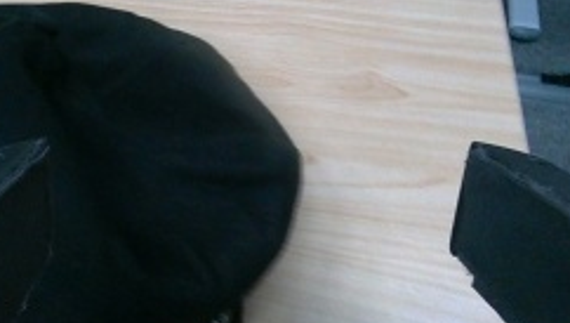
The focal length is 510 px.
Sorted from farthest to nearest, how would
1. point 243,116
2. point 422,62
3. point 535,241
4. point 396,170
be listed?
point 422,62 → point 396,170 → point 243,116 → point 535,241

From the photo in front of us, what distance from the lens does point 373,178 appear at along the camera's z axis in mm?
271

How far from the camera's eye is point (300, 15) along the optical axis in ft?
1.204

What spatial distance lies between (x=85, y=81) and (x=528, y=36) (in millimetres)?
1349

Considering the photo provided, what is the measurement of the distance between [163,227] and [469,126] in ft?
0.638

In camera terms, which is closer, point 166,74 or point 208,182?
point 208,182

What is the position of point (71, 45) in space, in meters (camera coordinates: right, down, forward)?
(-0.114, -0.062, 0.257)

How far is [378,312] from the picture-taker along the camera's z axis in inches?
8.75

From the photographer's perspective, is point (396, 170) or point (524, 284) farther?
point (396, 170)

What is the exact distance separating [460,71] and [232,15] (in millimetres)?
156

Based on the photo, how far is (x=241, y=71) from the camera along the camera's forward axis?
0.324 metres

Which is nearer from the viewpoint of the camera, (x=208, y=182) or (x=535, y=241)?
(x=535, y=241)

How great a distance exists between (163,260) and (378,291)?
0.340 ft

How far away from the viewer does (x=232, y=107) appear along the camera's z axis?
0.234 meters

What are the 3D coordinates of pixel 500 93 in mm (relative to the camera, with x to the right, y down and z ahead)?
(122, -40, 318)

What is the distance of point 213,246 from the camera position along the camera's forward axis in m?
0.173

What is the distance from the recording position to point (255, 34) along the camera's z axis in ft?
1.153

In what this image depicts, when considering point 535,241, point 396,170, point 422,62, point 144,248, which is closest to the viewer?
point 535,241

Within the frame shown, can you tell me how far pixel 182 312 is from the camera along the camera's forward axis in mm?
159

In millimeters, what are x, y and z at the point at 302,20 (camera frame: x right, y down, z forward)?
(11, -99, 363)

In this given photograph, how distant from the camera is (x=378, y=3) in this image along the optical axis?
0.379m

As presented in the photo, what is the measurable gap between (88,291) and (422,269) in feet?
0.481
